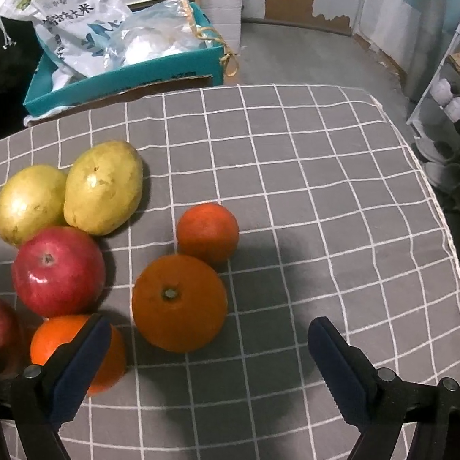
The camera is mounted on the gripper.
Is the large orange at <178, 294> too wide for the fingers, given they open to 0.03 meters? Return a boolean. True
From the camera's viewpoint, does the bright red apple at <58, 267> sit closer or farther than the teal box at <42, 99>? closer
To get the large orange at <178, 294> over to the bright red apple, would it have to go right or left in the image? left
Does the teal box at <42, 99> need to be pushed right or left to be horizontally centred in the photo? right
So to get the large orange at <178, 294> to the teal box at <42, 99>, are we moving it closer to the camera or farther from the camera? farther
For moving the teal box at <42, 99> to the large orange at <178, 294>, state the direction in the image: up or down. down
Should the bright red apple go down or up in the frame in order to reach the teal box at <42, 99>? up
